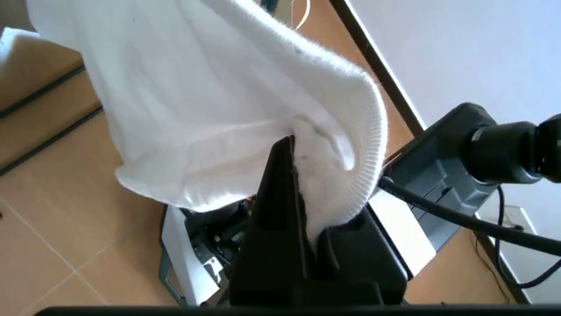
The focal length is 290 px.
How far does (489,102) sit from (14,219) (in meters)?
1.923

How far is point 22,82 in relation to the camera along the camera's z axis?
107.9 cm

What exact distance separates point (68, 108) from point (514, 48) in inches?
65.87

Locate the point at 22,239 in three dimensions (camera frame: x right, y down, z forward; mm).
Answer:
(-938, 302, 1063)

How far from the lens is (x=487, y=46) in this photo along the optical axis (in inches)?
42.74

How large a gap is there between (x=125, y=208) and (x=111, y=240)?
0.438ft

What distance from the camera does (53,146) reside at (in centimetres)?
110.6

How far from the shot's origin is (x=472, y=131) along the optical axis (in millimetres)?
427

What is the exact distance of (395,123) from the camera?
5.207 ft

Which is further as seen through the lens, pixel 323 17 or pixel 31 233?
pixel 323 17

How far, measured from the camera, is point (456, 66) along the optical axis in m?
1.231

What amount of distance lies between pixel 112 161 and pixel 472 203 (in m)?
1.209

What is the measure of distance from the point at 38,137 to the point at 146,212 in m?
0.485

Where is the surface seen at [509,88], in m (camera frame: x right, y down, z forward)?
(0.906, -0.268, 1.118)

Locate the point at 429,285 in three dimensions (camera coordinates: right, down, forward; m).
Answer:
(0.907, 0.762, 1.702)

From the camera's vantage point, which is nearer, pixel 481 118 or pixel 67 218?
pixel 481 118

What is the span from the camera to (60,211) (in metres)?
1.104

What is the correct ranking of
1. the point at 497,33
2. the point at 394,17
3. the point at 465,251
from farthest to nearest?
the point at 465,251 → the point at 394,17 → the point at 497,33

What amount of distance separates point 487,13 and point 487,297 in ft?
5.716

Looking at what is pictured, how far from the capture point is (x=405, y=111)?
61.70 inches

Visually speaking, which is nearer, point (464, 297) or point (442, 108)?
point (442, 108)

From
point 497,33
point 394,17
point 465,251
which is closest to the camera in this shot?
point 497,33

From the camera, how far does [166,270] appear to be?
3.357ft
